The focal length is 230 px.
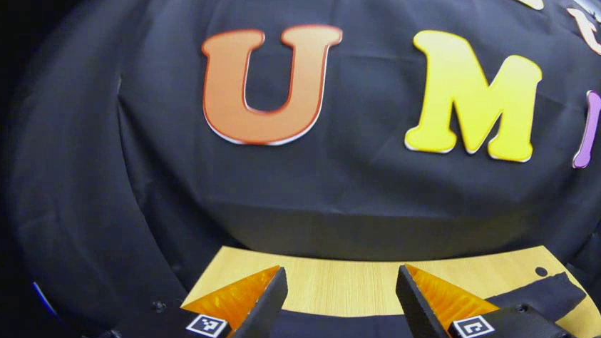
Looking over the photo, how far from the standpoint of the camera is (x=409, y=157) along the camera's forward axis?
42.2 cm

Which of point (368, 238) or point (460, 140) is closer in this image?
point (460, 140)

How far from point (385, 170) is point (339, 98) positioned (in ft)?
0.621

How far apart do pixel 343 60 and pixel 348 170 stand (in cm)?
25.8

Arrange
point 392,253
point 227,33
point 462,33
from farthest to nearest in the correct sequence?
1. point 392,253
2. point 227,33
3. point 462,33

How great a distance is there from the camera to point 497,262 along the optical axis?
16.56 inches

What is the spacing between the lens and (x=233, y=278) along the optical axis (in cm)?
47.5

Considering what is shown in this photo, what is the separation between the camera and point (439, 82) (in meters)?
0.364

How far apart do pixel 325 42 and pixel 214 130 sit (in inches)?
12.71

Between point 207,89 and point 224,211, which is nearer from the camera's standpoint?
point 207,89

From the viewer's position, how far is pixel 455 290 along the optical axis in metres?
0.083

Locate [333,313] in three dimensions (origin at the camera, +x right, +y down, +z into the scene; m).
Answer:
(0.049, 0.327, 0.369)

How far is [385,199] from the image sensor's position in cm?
45.3

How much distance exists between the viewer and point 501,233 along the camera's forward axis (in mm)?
423

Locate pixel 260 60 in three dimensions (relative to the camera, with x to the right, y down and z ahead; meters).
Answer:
(-0.098, -0.263, 0.439)

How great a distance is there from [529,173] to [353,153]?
0.463 meters

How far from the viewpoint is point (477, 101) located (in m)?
0.352

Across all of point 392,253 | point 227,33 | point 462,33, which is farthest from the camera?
point 392,253

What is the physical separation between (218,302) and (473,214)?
566 mm

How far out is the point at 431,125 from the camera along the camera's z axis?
0.392 metres

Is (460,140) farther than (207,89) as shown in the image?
No

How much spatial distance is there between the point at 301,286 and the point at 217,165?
364 mm

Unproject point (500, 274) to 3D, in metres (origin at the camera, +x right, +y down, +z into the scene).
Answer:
(0.523, 0.329, 0.371)
